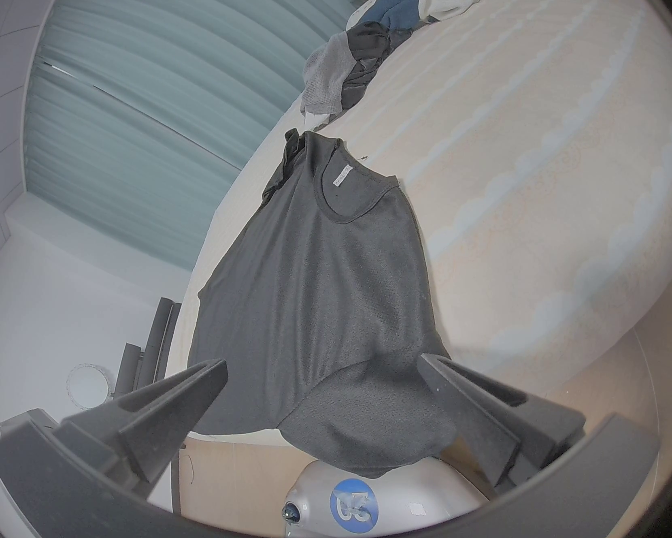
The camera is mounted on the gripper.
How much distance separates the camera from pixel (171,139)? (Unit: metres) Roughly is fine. Its depth is about 1.22 m.
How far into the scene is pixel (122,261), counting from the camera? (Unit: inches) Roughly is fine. It's about 66 in away.
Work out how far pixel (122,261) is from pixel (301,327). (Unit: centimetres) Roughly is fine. I get 279 cm.
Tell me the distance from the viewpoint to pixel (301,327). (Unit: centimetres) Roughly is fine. That's 20 cm.
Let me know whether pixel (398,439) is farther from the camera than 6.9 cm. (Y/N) Y
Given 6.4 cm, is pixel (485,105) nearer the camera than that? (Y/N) N
